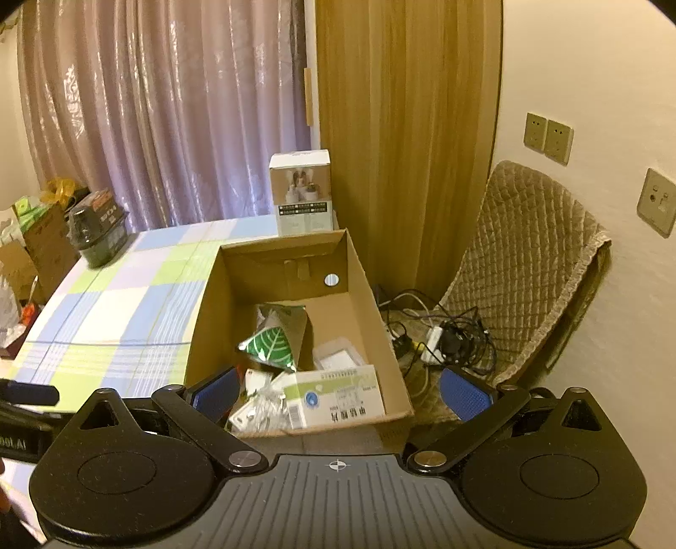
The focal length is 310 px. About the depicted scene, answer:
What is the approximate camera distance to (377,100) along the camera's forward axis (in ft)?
2.219

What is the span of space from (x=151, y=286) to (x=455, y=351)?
2.565ft

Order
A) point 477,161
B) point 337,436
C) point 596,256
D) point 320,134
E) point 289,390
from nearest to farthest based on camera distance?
point 337,436 → point 289,390 → point 596,256 → point 320,134 → point 477,161

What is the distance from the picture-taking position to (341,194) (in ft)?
2.720

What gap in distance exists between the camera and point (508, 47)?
1.828 ft

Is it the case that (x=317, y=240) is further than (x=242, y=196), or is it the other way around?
(x=242, y=196)

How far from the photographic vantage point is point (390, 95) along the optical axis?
26.35 inches

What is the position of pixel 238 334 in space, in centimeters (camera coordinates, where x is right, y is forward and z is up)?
(-16.0, 50.1, -6.8)

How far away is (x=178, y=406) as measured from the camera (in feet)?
0.248

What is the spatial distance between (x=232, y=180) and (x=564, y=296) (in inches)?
63.01

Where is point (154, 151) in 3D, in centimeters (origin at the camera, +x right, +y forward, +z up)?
(-95.3, 133.9, 73.8)

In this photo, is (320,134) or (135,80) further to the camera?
(135,80)

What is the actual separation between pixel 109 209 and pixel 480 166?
1.054 m

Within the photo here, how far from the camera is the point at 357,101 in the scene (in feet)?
2.210

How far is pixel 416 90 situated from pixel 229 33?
109.9cm

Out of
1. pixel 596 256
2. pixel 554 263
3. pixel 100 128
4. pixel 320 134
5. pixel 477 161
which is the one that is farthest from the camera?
pixel 100 128

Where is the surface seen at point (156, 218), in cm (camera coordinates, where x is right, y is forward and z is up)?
(-103.3, 157.3, 42.2)

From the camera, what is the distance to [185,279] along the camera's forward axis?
0.630 m

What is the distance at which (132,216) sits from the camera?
1531 mm

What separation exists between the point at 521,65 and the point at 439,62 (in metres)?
0.220

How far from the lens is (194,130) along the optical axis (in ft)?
4.450

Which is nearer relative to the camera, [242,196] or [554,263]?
[554,263]

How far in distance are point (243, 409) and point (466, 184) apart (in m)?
0.843
